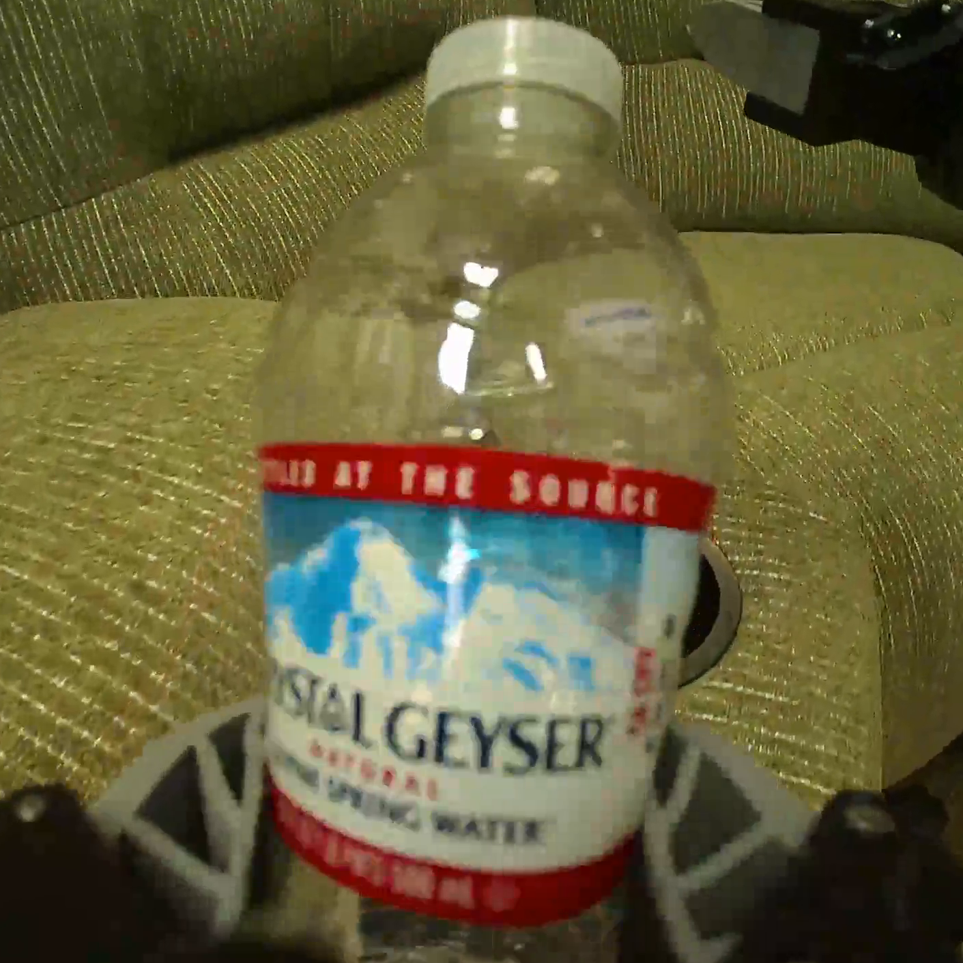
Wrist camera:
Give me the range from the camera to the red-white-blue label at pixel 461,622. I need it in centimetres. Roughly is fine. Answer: The depth is 7 cm.
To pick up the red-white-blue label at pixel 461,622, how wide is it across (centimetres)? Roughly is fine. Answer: 5 cm wide.
